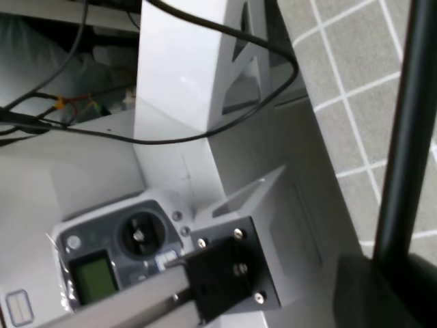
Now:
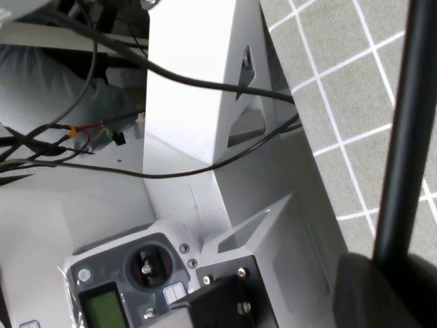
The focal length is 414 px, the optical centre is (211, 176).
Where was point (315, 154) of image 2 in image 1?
[316, 109]
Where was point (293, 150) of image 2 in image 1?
[288, 121]
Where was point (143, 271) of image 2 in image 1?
[135, 238]
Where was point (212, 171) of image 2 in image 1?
[206, 139]
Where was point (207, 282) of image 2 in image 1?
[202, 245]
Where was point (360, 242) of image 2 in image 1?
[361, 199]
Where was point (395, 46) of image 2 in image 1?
out of view
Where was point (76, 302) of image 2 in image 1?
[65, 269]
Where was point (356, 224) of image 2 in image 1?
[357, 180]
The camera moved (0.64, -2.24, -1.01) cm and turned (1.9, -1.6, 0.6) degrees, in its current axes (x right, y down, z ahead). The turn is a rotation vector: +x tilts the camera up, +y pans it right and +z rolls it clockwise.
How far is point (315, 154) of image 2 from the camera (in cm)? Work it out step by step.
In image 1: (316, 109)
Lens distortion: small
Without the rotation = (316, 109) rotated by (-1.9, 1.6, -0.6) degrees = (327, 121)
Disparity in y = 121 − 154 = -33 px
Pixels from centre = 121 − 176 = -55 px
Depth = (focal length × move down − pixels from centre × move ahead) ÷ disparity = (414 × (-2.24) − (-55) × (-1.01)) ÷ (-33) = (-927.36 − 55.55) ÷ (-33) = -982.91 ÷ (-33) = 29.8 cm
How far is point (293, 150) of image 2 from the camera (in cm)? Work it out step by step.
In image 1: (288, 121)
Lens distortion: small
Without the rotation = (288, 121) rotated by (-1.9, 1.6, -0.6) degrees = (299, 134)
Disparity in y = 134 − 150 = -16 px
Pixels from centre = 134 − 176 = -42 px
Depth = (focal length × move down − pixels from centre × move ahead) ÷ disparity = (414 × (-2.24) − (-42) × (-1.01)) ÷ (-16) = (-927.36 − 42.42) ÷ (-16) = -969.78 ÷ (-16) = 60.6 cm
